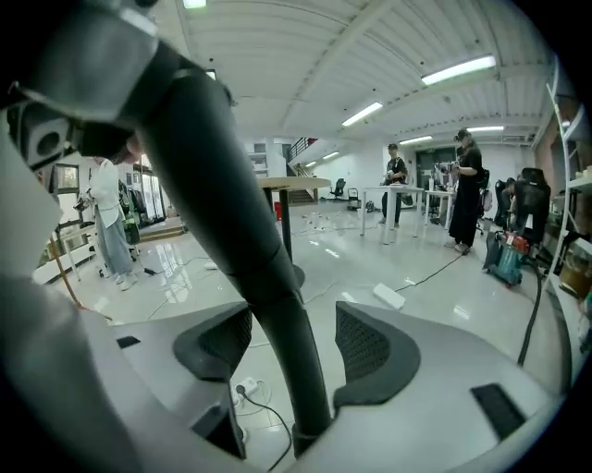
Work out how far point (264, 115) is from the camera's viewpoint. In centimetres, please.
The camera is 297.3 centimetres from point (264, 115).
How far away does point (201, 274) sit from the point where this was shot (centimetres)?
Roughly 126.4 centimetres from the viewpoint.
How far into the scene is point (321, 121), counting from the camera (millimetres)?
That's 3457 millimetres.
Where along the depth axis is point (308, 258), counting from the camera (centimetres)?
I'd estimate 152.9 centimetres.
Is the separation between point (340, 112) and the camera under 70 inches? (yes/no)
no
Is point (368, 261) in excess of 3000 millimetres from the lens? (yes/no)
no
